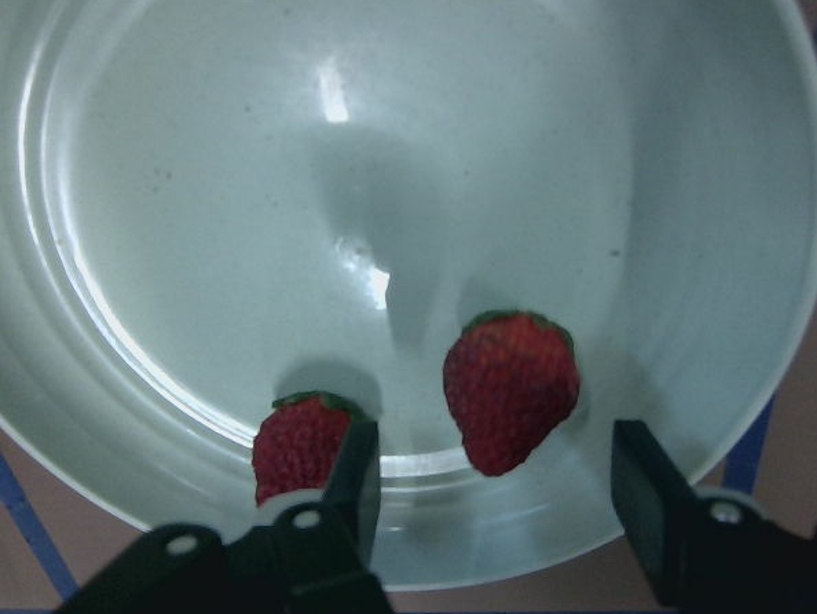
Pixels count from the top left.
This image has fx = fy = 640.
Prompt: If a grasp were aimed at the exact centre of this view, on which side of the plate at 277,178 would the gripper close, left or right?
Response: Right

Prompt: Would tapping the plate at 277,178 from the right move it closer to the middle of the image?
Response: No

